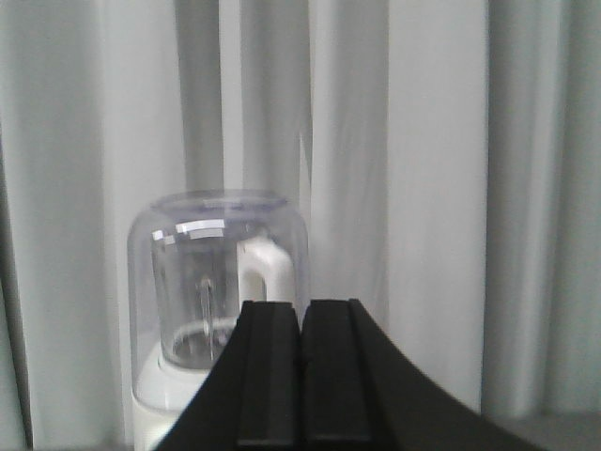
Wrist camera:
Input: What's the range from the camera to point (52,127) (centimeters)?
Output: I'd estimate 58.3 cm.
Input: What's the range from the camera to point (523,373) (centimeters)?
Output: I'd estimate 68.8 cm.
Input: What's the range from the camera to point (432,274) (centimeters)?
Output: I'd estimate 65.2 cm.
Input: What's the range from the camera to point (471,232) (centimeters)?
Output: I'd estimate 63.2 cm.
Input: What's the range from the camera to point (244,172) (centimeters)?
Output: I'd estimate 61.0 cm.
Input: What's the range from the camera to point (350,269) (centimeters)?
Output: I'd estimate 64.1 cm.
